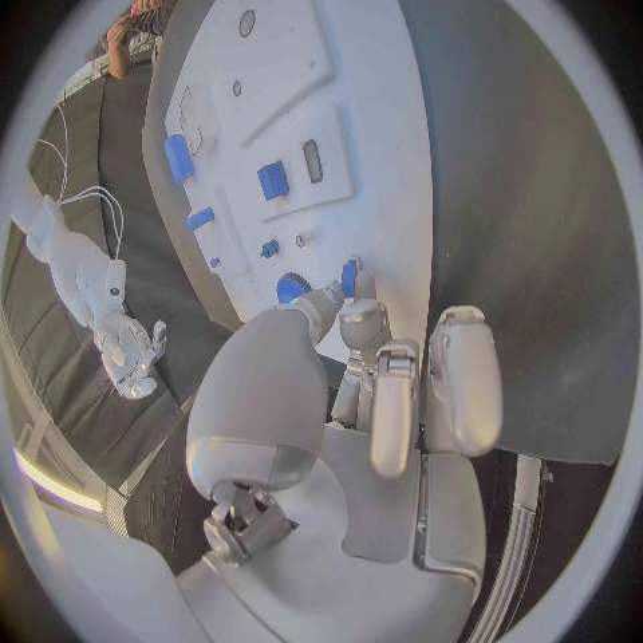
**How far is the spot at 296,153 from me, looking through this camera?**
113 mm

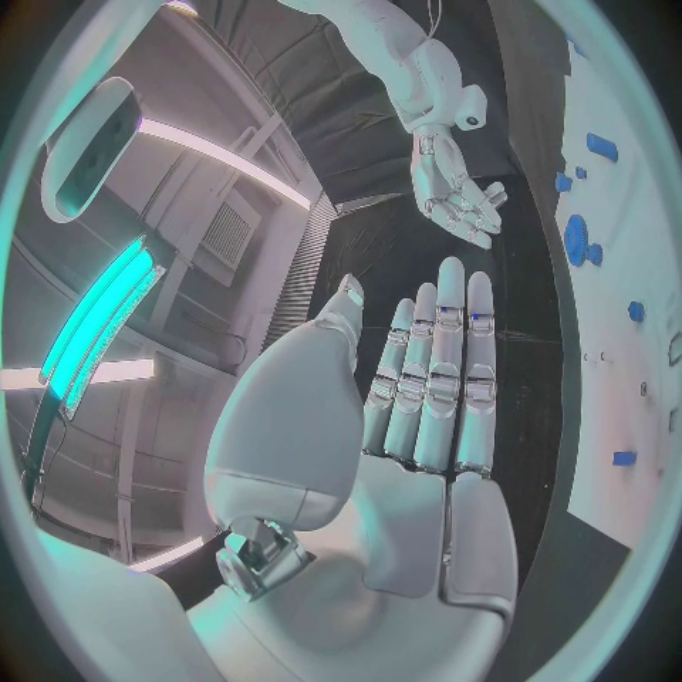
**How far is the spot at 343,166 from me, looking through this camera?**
1115 mm

